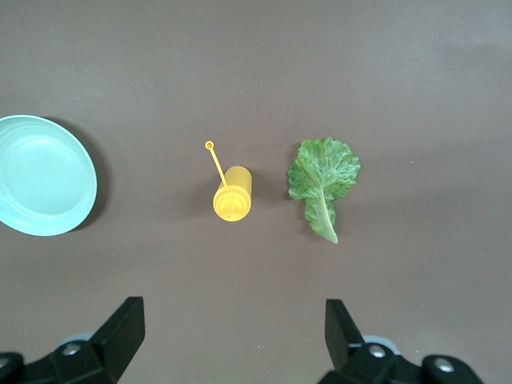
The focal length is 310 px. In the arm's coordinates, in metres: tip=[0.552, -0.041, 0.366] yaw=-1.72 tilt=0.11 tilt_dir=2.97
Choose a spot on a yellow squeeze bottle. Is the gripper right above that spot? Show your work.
Yellow squeeze bottle: at (232, 199)
Where the gripper would land: (247, 201)
Error right in the image ≈ -0.019 m
Error up in the image ≈ 0.003 m
Image right, in the arm's axes = (cos(yaw), sin(yaw)) = (cos(-1.72), sin(-1.72)) = (-0.149, -0.989)
Image up, in the arm's axes = (-sin(yaw), cos(yaw)) = (0.989, -0.149)
Move = error right × image right + error up × image up = -0.019 × (-0.149, -0.989) + 0.003 × (0.989, -0.149) = (0.006, 0.018) m
Goal = tip + move = (0.552, -0.041) + (0.006, 0.018) = (0.558, -0.023) m
Length of the move = √(0.006² + 0.018²) = 0.019 m
Lined up (within 0.02 m)? 0.019 < 0.02, so yes
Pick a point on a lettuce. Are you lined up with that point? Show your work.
Lettuce: at (322, 174)
Where the gripper would land: (247, 201)
Error right in the image ≈ 0.119 m
Error up in the image ≈ 0.011 m
Image right, in the arm's axes = (cos(yaw), sin(yaw)) = (cos(-1.72), sin(-1.72)) = (-0.149, -0.989)
Image up, in the arm's axes = (-sin(yaw), cos(yaw)) = (0.989, -0.149)
Move = error right × image right + error up × image up = 0.119 × (-0.149, -0.989) + 0.011 × (0.989, -0.149) = (-0.007, -0.119) m
Goal = tip + move = (0.552, -0.041) + (-0.007, -0.119) = (0.545, -0.160) m
Length of the move = √((-0.007)² + (-0.119)²) = 0.119 m
Lined up (within 0.02 m)? 0.119 ≥ 0.02, so no
